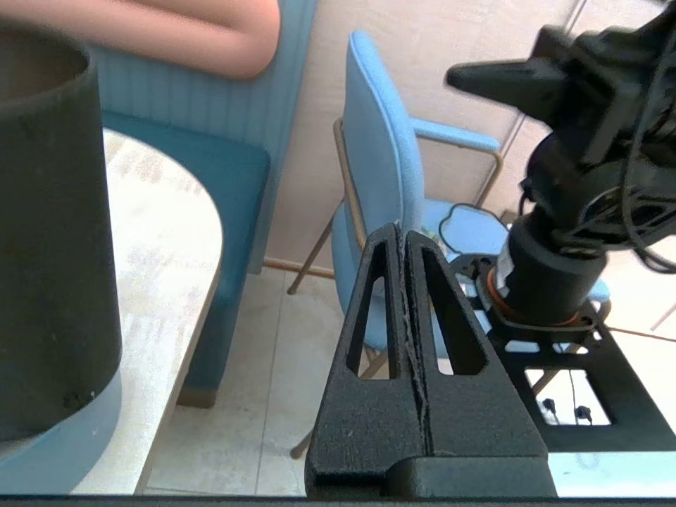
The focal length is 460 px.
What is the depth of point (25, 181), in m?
0.107
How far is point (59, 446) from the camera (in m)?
0.169
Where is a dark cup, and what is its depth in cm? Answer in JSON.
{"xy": [3, 246], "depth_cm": 11.1}
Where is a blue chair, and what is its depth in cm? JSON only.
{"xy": [390, 175], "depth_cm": 61.8}
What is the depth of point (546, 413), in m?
0.361
